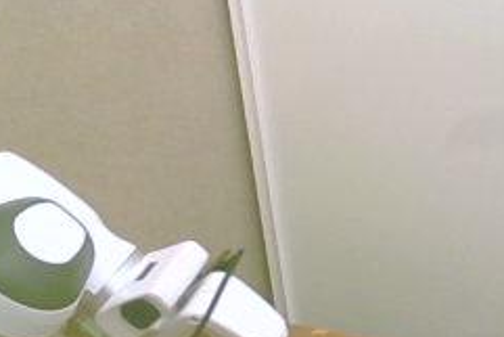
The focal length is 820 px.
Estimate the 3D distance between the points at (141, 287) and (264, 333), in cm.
9.7
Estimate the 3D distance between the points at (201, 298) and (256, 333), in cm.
4.8
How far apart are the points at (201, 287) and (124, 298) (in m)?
0.059
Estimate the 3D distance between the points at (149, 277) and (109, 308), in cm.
3.8
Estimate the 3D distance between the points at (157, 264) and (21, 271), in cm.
12.2
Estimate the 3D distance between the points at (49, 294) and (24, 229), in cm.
4.8
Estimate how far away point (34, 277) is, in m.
0.525
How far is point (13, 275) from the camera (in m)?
0.518
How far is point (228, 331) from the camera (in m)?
0.597
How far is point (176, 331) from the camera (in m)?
0.624
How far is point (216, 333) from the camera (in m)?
0.610
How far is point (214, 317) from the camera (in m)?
0.593
